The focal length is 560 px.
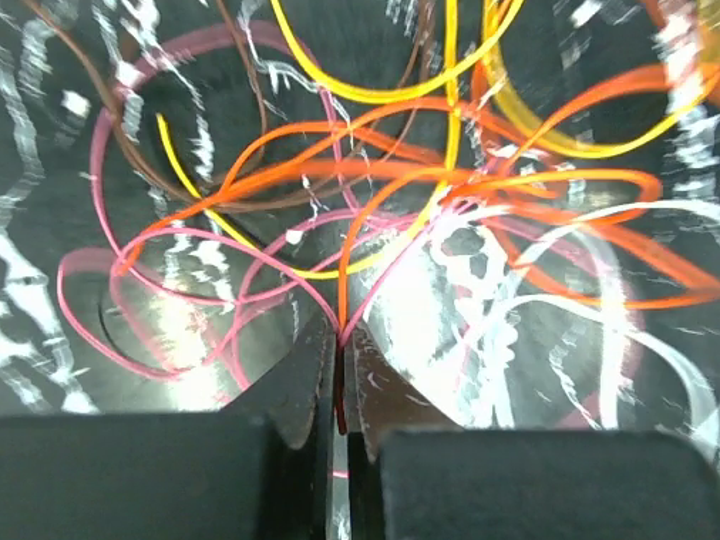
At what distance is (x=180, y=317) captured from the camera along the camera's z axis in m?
0.202

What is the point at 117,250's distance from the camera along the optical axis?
0.199 meters

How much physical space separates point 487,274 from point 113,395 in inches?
5.74

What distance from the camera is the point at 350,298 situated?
207mm

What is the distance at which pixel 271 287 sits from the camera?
0.204 m

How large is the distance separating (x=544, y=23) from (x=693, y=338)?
135mm

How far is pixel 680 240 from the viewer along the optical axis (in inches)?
8.48

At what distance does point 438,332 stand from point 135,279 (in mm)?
113

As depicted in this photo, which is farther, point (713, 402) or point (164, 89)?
point (713, 402)

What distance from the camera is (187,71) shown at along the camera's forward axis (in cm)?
19.8

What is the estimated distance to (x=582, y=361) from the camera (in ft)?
0.705

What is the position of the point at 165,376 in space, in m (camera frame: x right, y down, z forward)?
(-0.071, 0.039, 0.203)

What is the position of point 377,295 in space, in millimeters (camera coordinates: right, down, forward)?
(7, 9, 207)

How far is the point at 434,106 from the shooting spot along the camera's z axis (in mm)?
205

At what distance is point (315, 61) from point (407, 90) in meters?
0.036

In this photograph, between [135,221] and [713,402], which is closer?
[135,221]

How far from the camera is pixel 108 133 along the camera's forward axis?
0.197 metres

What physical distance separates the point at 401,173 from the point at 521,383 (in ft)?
0.303

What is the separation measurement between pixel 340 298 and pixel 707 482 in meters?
0.175

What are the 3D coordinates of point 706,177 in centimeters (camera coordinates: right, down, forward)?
(13.5, -3.6, 21.5)
